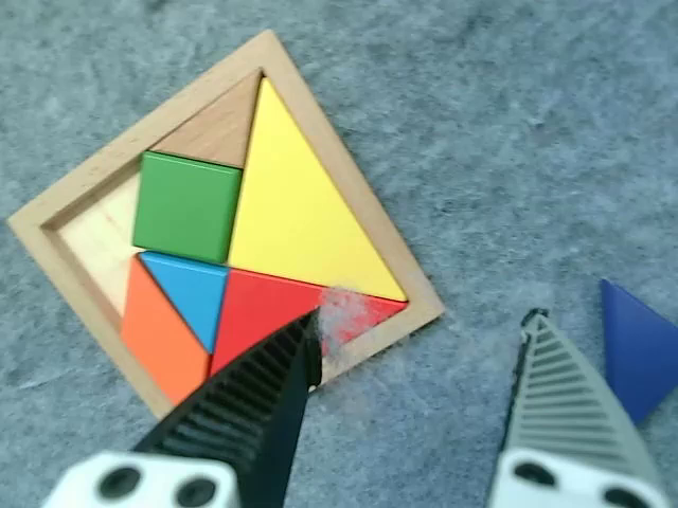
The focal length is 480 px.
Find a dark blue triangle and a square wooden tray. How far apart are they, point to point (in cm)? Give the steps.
Dark blue triangle: at (641, 343), depth ≈ 17.6 cm
Square wooden tray: at (344, 175), depth ≈ 17.0 cm
Gap across the image ≈ 12.5 cm
Depth gap = 17.6 - 17.0 = 0.6 cm
Straight-line distance = √(gap across the image² + depth gap²) = √(12.5² + 0.6²) = 12.5 cm
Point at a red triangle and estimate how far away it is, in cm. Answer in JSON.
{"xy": [266, 309], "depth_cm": 18.1}
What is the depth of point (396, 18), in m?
0.166
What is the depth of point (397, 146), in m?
0.175
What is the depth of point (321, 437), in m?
0.202
